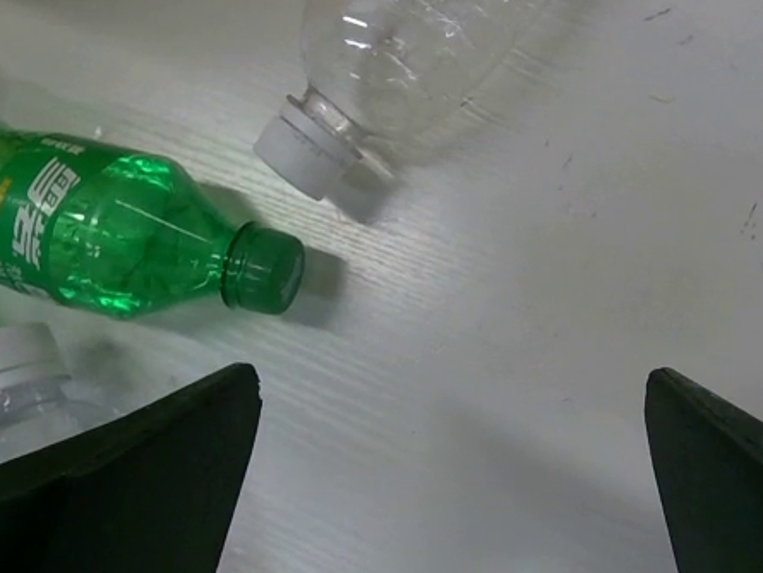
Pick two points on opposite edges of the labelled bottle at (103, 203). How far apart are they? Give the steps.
True size ≈ 5.6 cm
Opposite edges: (79, 307), (117, 148)
Size in the image = sqrt((117 - 79)^2 + (307 - 148)^2) = 163 px
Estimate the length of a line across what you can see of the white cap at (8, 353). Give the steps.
True size ≈ 2.0 cm
Opposite edges: (2, 329), (17, 383)
Size in the image = sqrt((17 - 2)^2 + (383 - 329)^2) = 56 px
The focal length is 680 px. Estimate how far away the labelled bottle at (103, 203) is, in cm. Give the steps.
Depth = focal length * true size / size in the image = 680 * 5.6 / 163 = 23.4 cm
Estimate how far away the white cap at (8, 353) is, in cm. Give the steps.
Depth = focal length * true size / size in the image = 680 * 2.0 / 56 = 24.3 cm
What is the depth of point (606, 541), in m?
0.244
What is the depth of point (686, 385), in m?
0.129
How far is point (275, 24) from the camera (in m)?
0.273
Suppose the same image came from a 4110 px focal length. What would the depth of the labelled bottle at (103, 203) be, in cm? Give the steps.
Depth = focal length * true size / size in the image = 4110 * 5.6 / 163 = 141.2 cm
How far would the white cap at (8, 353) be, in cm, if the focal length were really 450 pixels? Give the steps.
Depth = focal length * true size / size in the image = 450 * 2.0 / 56 = 16.1 cm
